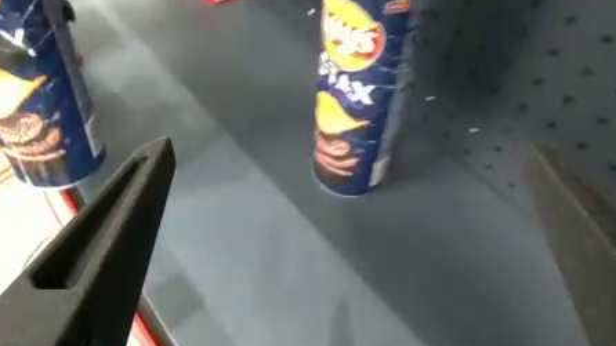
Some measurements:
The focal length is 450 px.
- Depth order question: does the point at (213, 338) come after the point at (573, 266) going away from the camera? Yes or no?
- yes
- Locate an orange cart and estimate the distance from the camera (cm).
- not found
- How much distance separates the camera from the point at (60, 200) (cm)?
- 39.1 cm
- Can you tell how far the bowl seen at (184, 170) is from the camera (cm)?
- not visible
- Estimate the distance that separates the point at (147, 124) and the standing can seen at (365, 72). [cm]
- 24.5 cm
